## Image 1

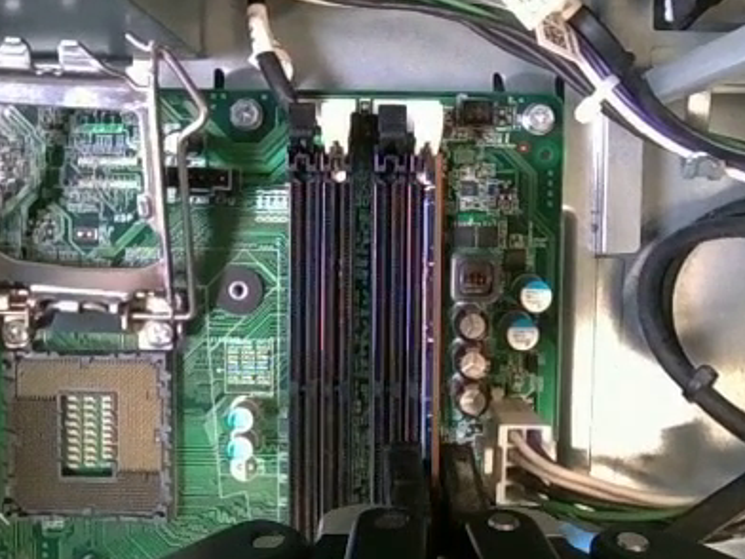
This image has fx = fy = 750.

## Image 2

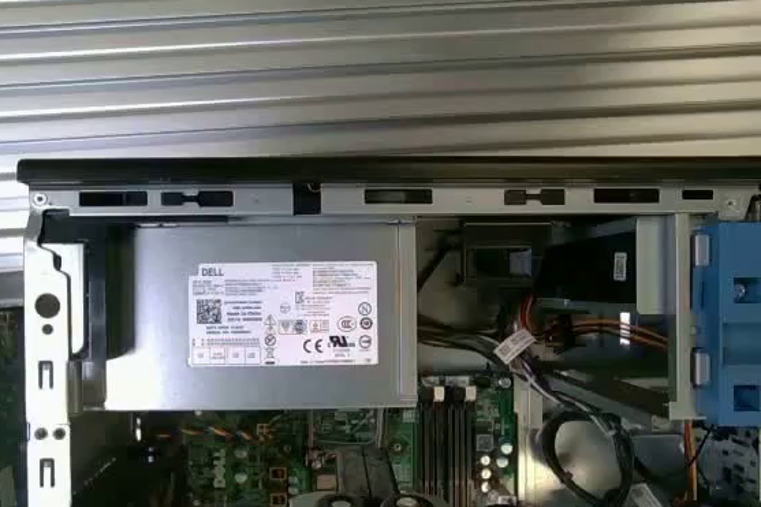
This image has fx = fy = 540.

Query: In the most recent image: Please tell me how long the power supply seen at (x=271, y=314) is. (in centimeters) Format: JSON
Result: {"result_cm": 11.6}
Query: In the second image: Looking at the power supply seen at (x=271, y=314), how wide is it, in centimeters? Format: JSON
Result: {"result_cm": 7.5}
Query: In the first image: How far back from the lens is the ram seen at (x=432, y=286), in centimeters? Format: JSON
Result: {"result_cm": 17.3}
